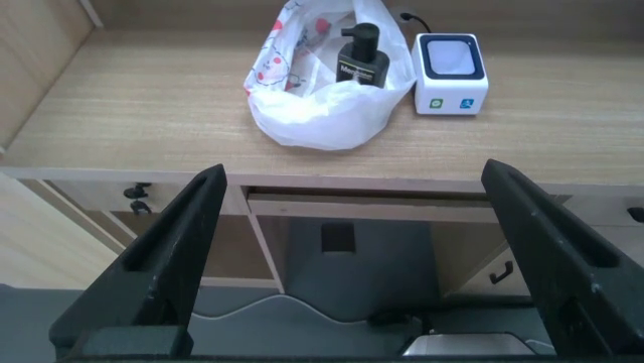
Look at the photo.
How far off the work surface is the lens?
36.4 cm
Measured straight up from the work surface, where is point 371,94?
8.3 cm
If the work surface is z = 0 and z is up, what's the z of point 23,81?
3.1 cm
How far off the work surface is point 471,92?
4.6 cm
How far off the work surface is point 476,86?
5.3 cm
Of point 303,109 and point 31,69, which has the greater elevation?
point 303,109
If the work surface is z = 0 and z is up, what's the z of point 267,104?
6.1 cm
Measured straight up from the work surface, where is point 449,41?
6.7 cm
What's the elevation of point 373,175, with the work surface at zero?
0.0 cm
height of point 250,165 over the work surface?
0.0 cm
